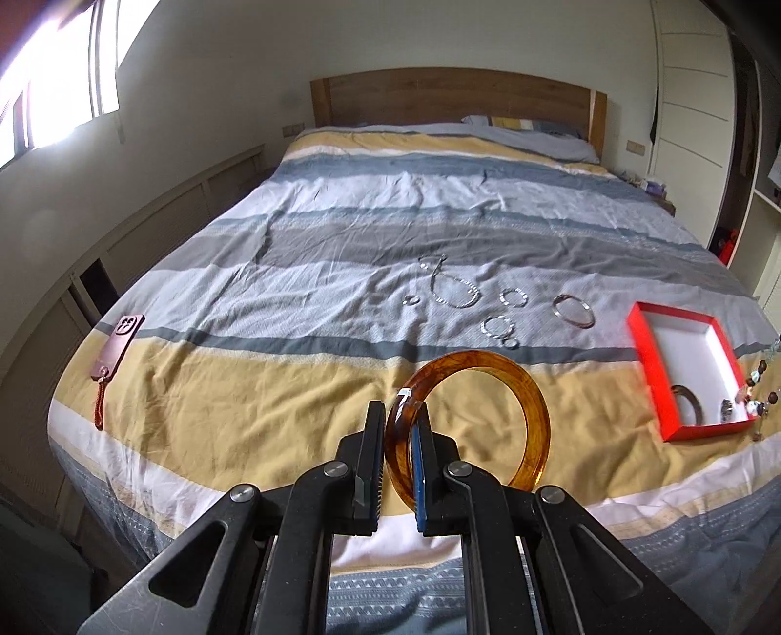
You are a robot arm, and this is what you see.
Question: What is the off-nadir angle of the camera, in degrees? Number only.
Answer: 48

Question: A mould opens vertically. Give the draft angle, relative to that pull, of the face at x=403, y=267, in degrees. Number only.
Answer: 90

